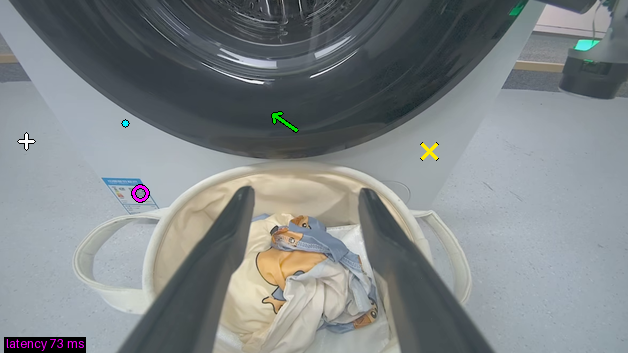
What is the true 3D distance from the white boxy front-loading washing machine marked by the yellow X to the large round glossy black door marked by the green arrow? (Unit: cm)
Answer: 25.4
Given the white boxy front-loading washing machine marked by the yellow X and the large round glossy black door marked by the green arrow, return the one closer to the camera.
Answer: large round glossy black door
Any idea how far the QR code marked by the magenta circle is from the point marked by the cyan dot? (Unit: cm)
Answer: 16.5
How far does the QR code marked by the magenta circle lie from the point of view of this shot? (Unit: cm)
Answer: 47.4
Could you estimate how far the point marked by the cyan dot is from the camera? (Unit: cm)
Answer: 35.8
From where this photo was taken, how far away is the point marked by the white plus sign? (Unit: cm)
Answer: 75.0
